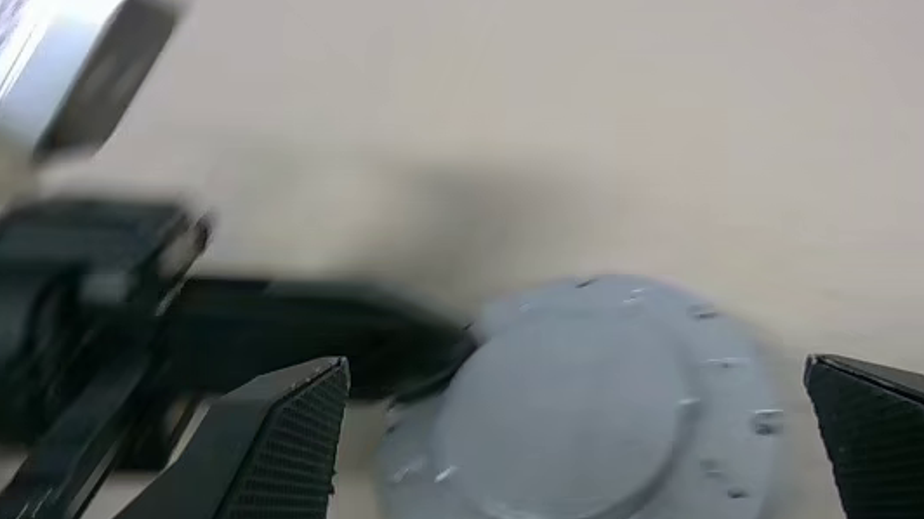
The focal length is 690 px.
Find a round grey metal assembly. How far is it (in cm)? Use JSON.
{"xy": [572, 493], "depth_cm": 14.9}
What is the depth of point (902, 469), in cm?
7.9
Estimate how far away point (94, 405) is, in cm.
13.9
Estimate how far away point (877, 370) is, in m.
0.09
